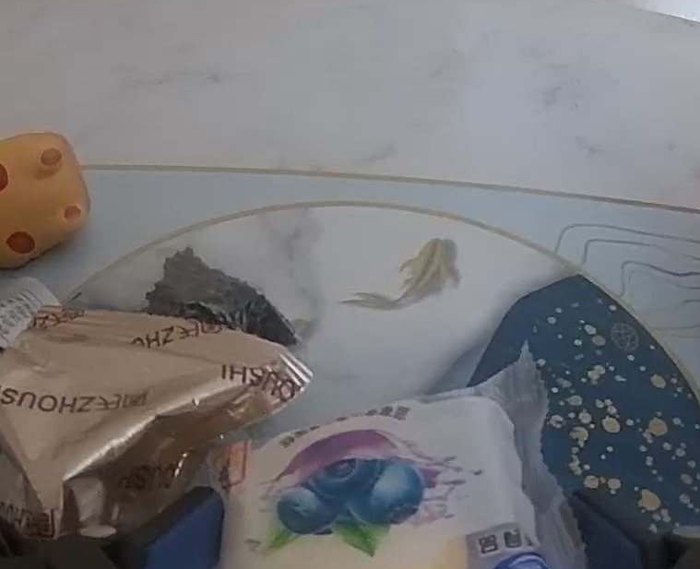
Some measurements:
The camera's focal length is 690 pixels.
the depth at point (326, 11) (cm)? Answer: 44.7 cm, roughly.
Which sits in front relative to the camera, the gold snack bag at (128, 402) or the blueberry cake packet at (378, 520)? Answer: The blueberry cake packet is the nearer one.
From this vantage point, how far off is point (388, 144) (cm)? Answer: 32.1 cm, roughly.
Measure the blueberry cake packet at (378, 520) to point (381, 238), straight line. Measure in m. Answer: About 0.161 m apart.
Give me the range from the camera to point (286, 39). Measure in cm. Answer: It's roughly 41.2 cm from the lens.
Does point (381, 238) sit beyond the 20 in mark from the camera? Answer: no
